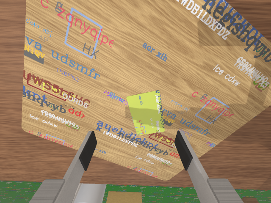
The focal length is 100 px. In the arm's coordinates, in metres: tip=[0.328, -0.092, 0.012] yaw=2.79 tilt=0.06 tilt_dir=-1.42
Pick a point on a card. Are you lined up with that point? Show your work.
Card: at (146, 112)
Going straight down, the gripper lands at: (136, 111)
Error right in the image ≈ 0.018 m
Error up in the image ≈ -0.003 m
Image right, in the arm's axes = (cos(yaw), sin(yaw)) = (cos(2.79), sin(2.79)) = (-0.939, 0.344)
Image up, in the arm's axes = (-sin(yaw), cos(yaw)) = (-0.344, -0.939)
Move = error right * image right + error up * image up = 0.018 * (-0.939, 0.344) + (-0.003) * (-0.344, -0.939) = (-0.016, 0.009) m
Target = tip + move = (0.328, -0.092) + (-0.016, 0.009) = (0.312, -0.083) m
Length of the move = sqrt((-0.016)^2 + 0.009^2) = 0.018 m
Lined up (within 0.02 m)? 0.018 < 0.02, so yes
